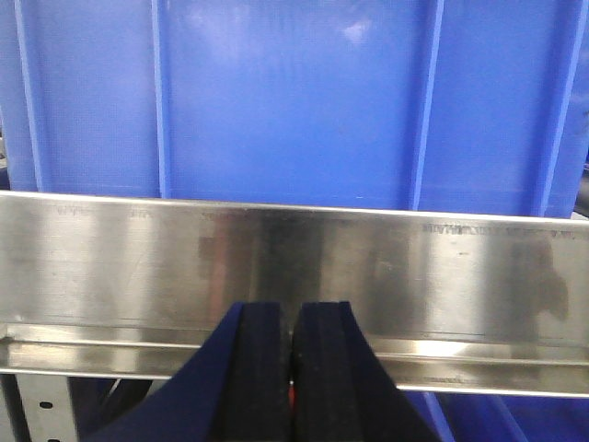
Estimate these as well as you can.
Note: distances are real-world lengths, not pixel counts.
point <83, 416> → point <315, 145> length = 22.1 centimeters
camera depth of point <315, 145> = 22.9 centimeters
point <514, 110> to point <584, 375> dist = 13.1 centimeters
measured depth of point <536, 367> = 23.7 centimeters
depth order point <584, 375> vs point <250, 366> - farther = point <584, 375>
